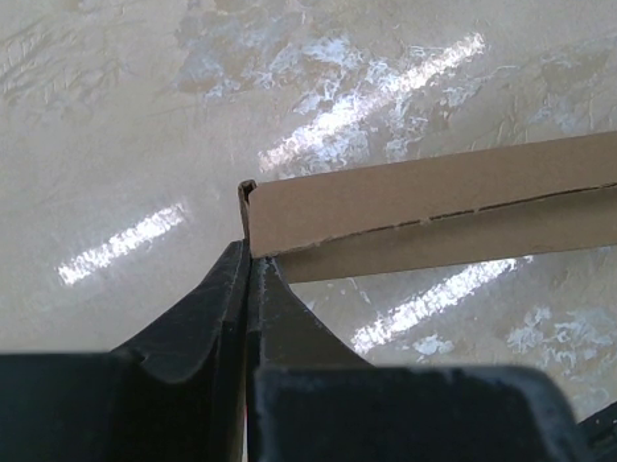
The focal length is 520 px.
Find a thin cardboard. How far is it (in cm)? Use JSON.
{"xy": [572, 177], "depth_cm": 13.6}
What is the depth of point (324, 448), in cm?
3.0
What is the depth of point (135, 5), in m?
0.300
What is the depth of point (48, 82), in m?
0.298
